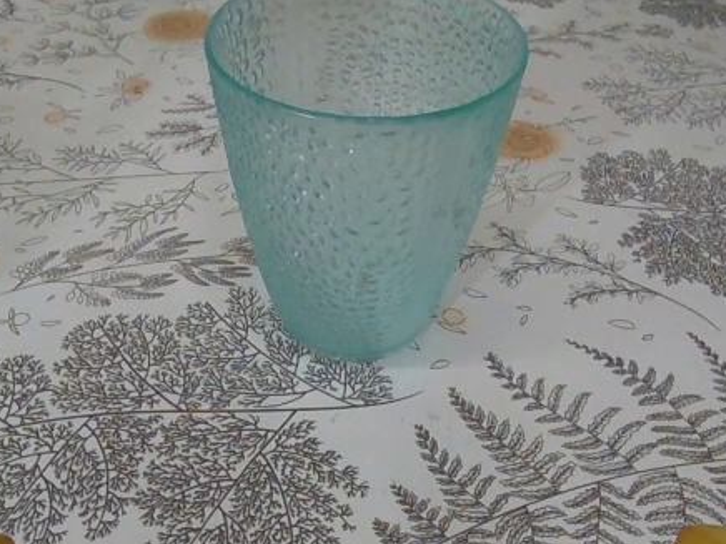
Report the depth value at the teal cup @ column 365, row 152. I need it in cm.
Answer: 13.9 cm
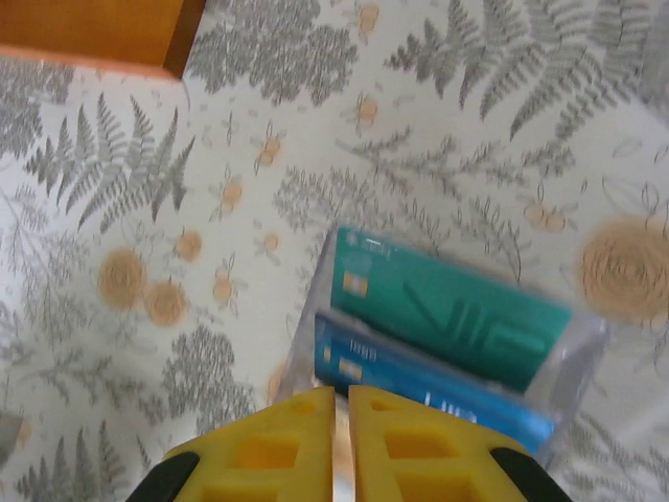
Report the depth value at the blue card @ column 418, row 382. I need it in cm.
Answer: 15.7 cm
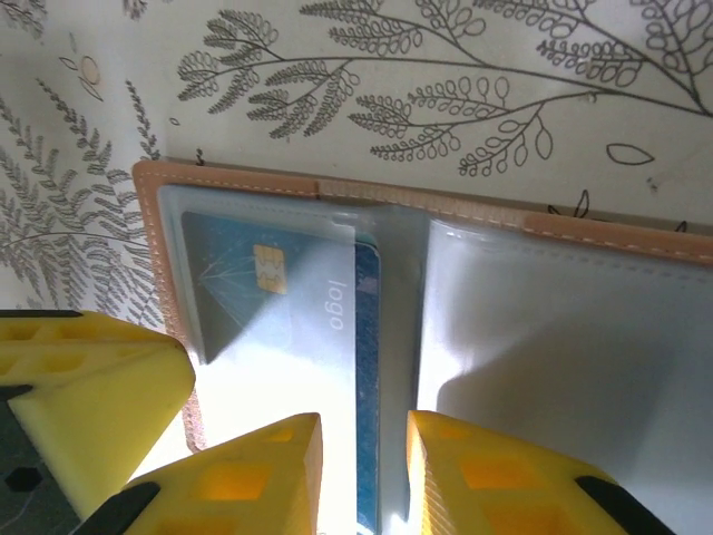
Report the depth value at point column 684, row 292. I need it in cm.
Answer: 6.6 cm
